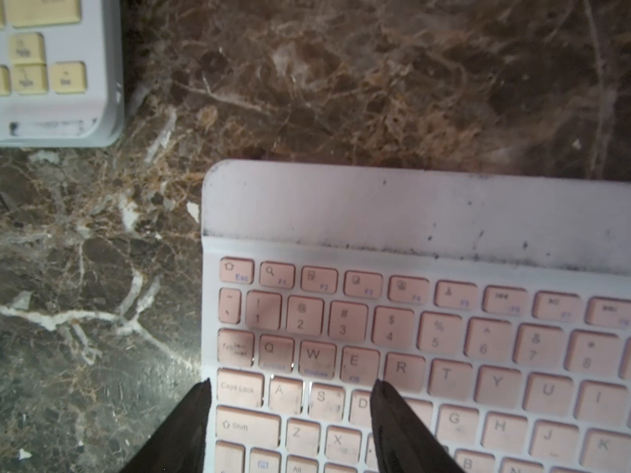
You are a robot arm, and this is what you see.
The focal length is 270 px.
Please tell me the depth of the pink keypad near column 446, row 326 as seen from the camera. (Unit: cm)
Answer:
10.8 centimeters
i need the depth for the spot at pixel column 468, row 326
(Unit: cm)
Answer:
10.7 centimeters
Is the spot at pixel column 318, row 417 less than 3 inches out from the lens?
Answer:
no
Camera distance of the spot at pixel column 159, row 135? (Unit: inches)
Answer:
4.1 inches
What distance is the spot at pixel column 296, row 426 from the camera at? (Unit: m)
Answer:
0.113 meters
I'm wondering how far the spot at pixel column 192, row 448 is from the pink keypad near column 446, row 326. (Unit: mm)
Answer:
96 millimeters
